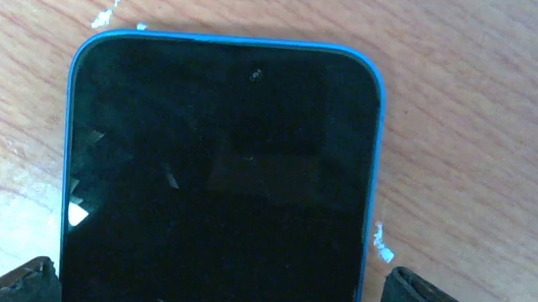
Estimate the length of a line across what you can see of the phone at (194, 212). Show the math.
Actual size: about 7.2 cm
Opposite edges: (63, 207), (369, 220)
Size in the image = sqrt((369 - 63)^2 + (220 - 207)^2) = 306 px
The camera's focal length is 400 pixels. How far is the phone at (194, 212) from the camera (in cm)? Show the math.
Depth = focal length * actual size / size in the image = 400 * 7.2 / 306 = 9.4 cm
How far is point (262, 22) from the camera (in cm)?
9.6
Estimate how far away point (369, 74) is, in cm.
8.7
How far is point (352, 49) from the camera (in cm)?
8.9
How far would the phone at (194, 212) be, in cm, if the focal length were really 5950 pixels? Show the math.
Depth = focal length * actual size / size in the image = 5950 * 7.2 / 306 = 140.0 cm
